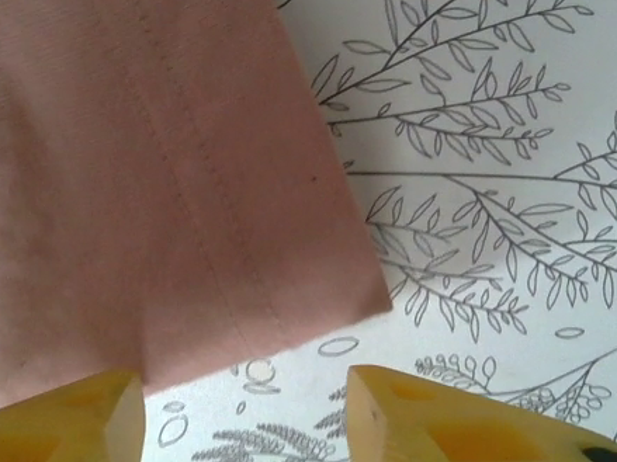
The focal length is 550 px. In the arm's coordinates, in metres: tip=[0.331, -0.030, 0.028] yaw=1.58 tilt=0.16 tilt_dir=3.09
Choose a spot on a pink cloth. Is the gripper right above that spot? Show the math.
Pink cloth: pixel (63, 169)
Going straight down, the gripper lands at: (244, 355)
Gap right in the picture ≈ -0.031 m
Gap up in the picture ≈ 0.036 m
Picture right, in the arm's axes = (cos(yaw), sin(yaw)) = (cos(1.58), sin(1.58)) = (-0.009, 1.000)
Picture up, in the arm's axes = (-sin(yaw), cos(yaw)) = (-1.000, -0.009)
Move = gap right * picture right + gap up * picture up = -0.031 * (-0.009, 1.000) + 0.036 * (-1.000, -0.009) = (-0.036, -0.031) m
Goal = tip + move = (0.331, -0.030) + (-0.036, -0.031) = (0.295, -0.061) m
Distance to move = sqrt((-0.036)^2 + (-0.031)^2) = 0.048 m
Lined up (within 0.02 m)? 0.048 >= 0.02, so no
